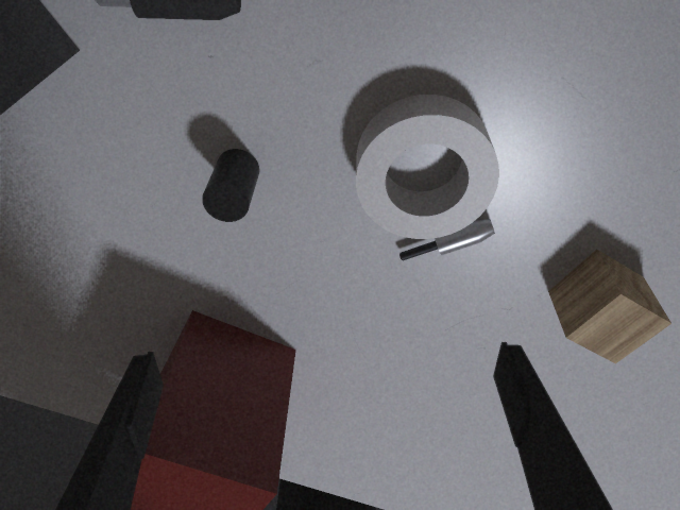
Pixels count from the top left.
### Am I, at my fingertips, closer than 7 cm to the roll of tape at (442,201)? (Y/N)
N.

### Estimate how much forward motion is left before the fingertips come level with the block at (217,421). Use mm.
71 mm from the fingertips.

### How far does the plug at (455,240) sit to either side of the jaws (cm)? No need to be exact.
I'd say 6 cm to the right.

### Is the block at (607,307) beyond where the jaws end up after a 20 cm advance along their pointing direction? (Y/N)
N.

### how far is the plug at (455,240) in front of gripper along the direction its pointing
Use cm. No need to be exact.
About 11 cm, forward only.

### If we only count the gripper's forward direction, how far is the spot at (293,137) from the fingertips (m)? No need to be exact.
Around 0.13 m to go.

